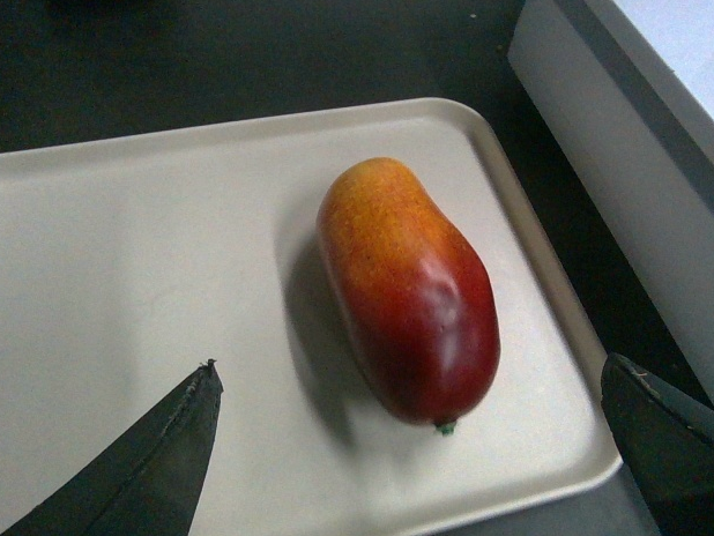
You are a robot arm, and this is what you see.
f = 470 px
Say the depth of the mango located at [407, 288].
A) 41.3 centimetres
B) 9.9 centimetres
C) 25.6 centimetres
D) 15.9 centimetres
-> D)
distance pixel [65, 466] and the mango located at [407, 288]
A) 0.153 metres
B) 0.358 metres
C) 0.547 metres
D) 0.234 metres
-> A)
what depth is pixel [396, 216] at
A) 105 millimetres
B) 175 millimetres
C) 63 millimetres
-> B)
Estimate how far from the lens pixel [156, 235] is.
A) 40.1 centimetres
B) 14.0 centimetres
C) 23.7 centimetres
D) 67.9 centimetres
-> C)
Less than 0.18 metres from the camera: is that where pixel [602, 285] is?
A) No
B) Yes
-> A)
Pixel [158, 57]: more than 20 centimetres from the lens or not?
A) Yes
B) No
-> A)
